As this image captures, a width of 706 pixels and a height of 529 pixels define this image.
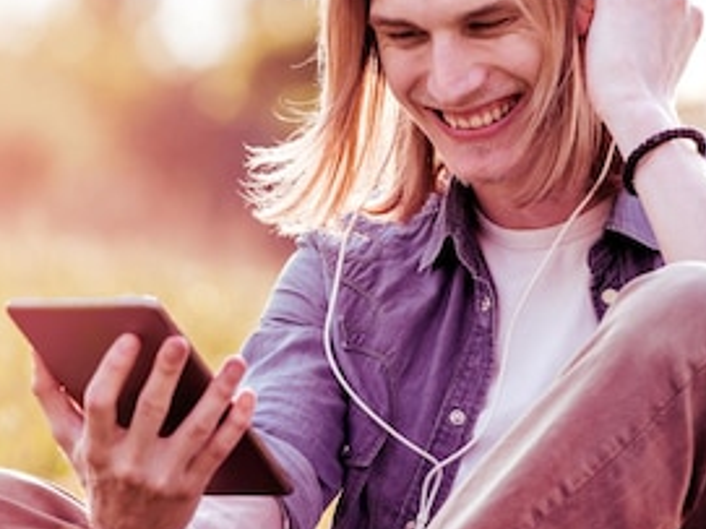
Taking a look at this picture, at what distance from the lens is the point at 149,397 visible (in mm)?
2470

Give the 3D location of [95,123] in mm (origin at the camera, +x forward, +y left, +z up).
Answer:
(23608, 3343, 1826)

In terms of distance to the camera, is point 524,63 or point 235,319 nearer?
point 524,63

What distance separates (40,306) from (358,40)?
1.18 metres

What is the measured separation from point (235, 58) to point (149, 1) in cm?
407

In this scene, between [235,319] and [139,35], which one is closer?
[235,319]

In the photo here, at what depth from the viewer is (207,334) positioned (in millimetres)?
8914

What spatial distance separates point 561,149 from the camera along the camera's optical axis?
330 cm

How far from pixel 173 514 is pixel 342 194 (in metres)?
1.12

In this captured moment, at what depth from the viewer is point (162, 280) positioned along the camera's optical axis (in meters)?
10.9

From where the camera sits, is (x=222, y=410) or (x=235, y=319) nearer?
(x=222, y=410)

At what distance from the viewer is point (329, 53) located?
11.6 feet

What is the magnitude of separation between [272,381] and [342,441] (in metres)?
0.18

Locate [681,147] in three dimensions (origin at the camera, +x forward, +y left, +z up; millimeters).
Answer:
(2958, -522, 187)

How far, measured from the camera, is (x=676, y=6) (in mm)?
3188

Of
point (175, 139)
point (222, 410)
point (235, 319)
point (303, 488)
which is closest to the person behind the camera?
point (222, 410)

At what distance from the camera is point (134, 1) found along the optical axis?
2410cm

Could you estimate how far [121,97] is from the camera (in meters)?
22.9

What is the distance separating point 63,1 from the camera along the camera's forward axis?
2555 centimetres

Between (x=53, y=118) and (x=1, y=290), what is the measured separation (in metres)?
16.5

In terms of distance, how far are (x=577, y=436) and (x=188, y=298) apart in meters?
7.67

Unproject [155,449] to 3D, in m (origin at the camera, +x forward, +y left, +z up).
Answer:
(2.56, 0.28, -0.26)

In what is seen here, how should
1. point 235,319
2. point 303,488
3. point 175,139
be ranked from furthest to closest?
point 175,139 > point 235,319 > point 303,488
